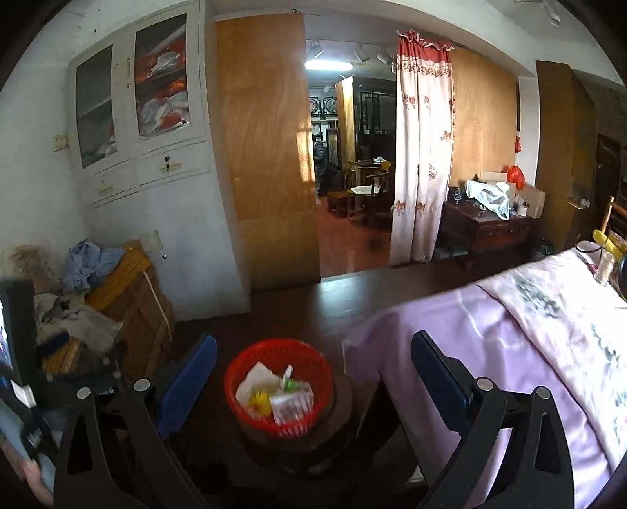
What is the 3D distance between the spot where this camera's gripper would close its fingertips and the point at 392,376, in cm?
17.9

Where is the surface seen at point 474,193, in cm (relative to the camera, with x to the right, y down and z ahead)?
(126.4, -58.1, 154.8)

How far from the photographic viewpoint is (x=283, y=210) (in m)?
1.51

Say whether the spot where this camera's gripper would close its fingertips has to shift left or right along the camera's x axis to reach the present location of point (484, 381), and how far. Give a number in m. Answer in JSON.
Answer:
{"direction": "right", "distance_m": 0.060}

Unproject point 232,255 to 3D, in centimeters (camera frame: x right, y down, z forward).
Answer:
(-42.4, -5.7, 118.3)

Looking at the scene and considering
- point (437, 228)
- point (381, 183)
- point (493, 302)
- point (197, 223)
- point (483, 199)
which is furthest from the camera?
point (381, 183)

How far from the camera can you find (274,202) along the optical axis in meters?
1.47

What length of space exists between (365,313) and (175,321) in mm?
1148

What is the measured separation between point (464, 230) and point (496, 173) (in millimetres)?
776

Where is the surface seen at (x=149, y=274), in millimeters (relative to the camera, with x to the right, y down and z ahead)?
(-836, 39, 1013)

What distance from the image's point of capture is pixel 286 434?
42.4cm

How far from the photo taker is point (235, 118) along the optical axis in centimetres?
114.2

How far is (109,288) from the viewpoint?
2.110 ft

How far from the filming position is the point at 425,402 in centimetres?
19.2

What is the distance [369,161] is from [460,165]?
189.1cm

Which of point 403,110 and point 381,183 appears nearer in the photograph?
point 403,110

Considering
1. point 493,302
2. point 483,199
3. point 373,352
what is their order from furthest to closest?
point 483,199 → point 373,352 → point 493,302

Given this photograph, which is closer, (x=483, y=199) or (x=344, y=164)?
(x=483, y=199)

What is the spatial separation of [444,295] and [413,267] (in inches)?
62.89

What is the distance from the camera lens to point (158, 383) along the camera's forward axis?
64 mm

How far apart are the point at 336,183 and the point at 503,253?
8.413ft

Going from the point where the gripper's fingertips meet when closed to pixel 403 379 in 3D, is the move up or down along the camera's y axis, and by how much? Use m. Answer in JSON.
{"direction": "down", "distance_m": 0.087}

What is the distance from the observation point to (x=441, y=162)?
1514mm

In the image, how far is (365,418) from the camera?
47.9 centimetres

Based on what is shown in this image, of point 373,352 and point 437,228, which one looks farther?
point 437,228

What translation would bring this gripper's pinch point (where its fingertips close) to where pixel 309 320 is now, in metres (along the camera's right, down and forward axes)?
(-0.034, 0.271, 1.227)

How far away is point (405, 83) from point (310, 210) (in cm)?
113.0
